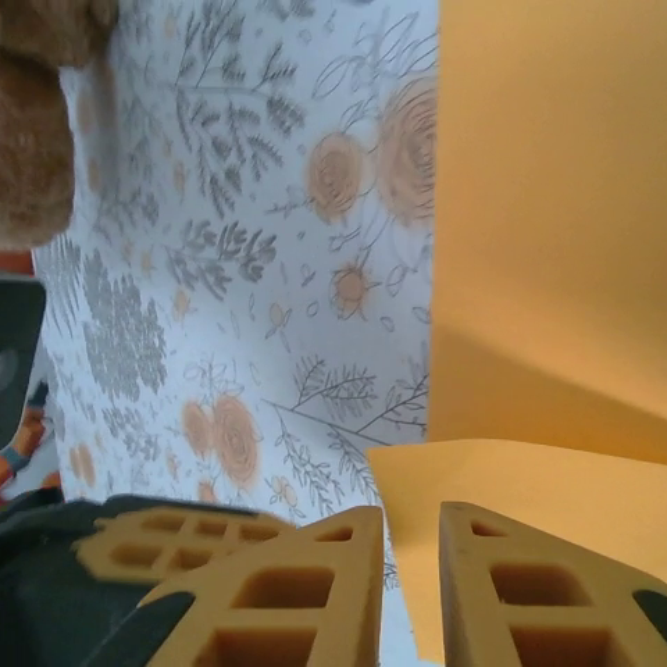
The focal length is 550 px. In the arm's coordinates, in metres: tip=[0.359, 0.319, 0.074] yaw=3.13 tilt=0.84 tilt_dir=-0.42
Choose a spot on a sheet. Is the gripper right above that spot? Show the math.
Sheet: at (630, 209)
Where the gripper would land: (580, 445)
Offset right in the picture ≈ 0.009 m
Offset up in the picture ≈ 0.056 m
Picture right, in the arm's axes = (cos(yaw), sin(yaw)) = (cos(3.13), sin(3.13)) = (-1.000, 0.012)
Picture up, in the arm's axes = (-sin(yaw), cos(yaw)) = (-0.012, -1.000)
Move = offset right × picture right + offset up × picture up = 0.009 × (-1.000, 0.012) + 0.056 × (-0.012, -1.000) = (-0.010, -0.056) m
New position = tip + move = (0.359, 0.319) + (-0.010, -0.056) = (0.349, 0.263) m
Length of the move = √((-0.010)² + (-0.056)²) = 0.057 m
Lined up (within 0.02 m)? 0.057 ≥ 0.02, so no
